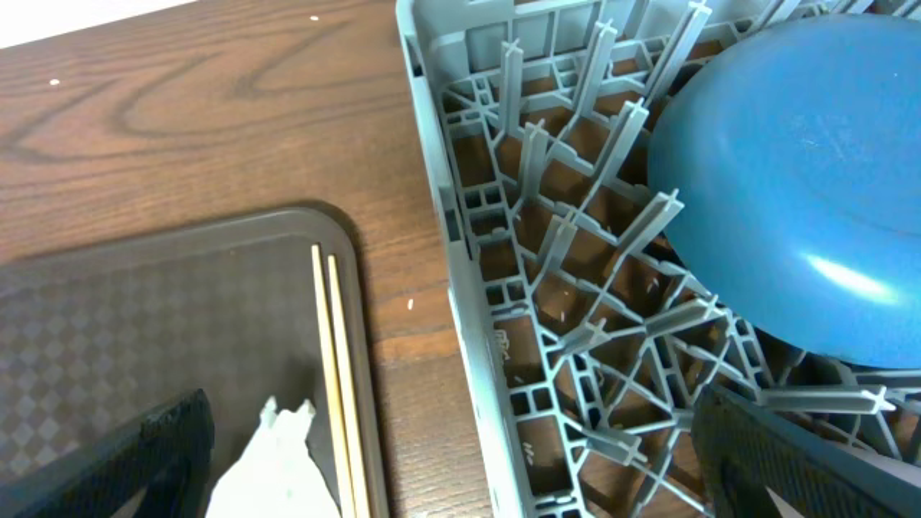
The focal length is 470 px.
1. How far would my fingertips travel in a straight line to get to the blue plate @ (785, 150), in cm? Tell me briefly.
Measured from the fingertips, the blue plate @ (785, 150) is 21.6 cm away.
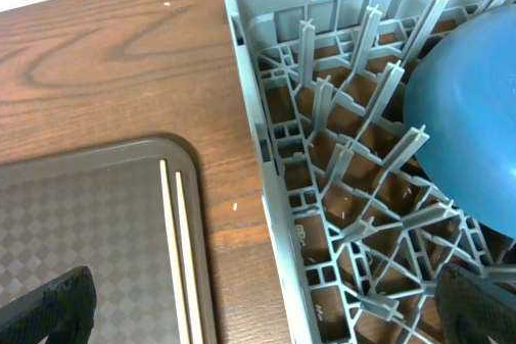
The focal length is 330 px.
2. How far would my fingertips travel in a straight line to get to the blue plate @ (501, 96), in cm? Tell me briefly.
Measured from the fingertips, the blue plate @ (501, 96) is 21.7 cm away.
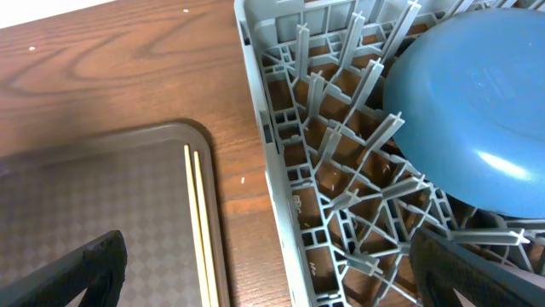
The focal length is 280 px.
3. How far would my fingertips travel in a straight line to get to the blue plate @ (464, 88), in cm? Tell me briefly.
Measured from the fingertips, the blue plate @ (464, 88) is 21.7 cm away.
